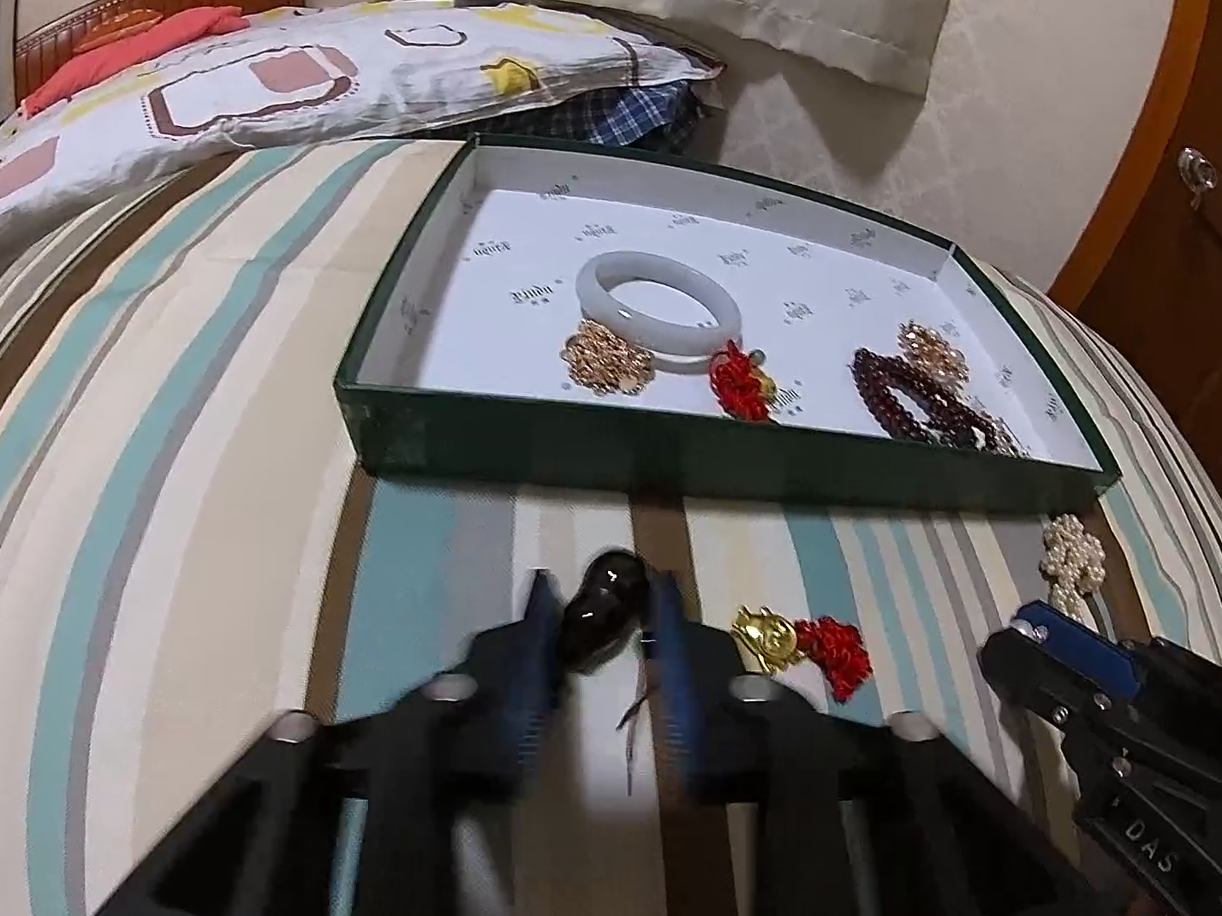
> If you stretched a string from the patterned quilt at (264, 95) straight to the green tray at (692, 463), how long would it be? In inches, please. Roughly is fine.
24 in
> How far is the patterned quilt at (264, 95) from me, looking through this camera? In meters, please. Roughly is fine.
0.38 m
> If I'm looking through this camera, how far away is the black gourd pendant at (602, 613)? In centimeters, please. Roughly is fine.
12 cm
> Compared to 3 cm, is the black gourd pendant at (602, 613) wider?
No
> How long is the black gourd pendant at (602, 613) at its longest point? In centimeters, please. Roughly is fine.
3 cm
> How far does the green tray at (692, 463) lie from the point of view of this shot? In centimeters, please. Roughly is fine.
14 cm
